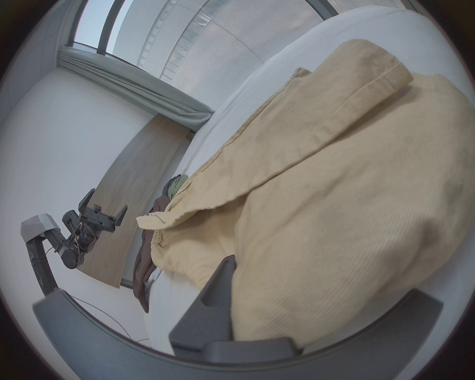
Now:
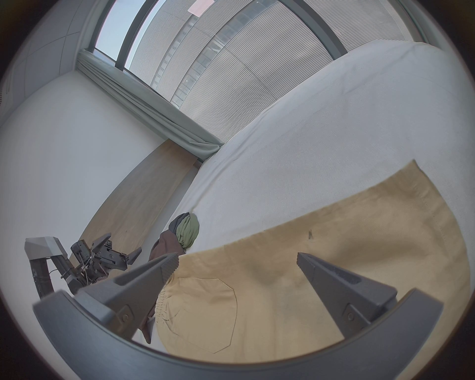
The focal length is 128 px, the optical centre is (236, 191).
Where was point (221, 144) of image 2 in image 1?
[212, 112]
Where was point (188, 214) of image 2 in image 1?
[180, 175]
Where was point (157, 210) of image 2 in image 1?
[152, 183]
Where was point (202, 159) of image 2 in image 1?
[194, 131]
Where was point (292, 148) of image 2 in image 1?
[275, 84]
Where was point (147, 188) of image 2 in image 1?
[141, 164]
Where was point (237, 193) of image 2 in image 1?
[223, 138]
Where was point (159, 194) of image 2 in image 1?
[153, 168]
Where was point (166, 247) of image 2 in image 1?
[159, 210]
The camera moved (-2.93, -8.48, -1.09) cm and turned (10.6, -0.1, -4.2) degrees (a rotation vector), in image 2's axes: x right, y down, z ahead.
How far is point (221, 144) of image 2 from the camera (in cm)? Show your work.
In image 1: (212, 112)
Lens distortion: too large to triangulate
Estimated depth ≈ 122.1 cm
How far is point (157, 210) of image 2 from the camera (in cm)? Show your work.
In image 1: (152, 183)
Lens distortion: too large to triangulate
Estimated depth ≈ 88.7 cm
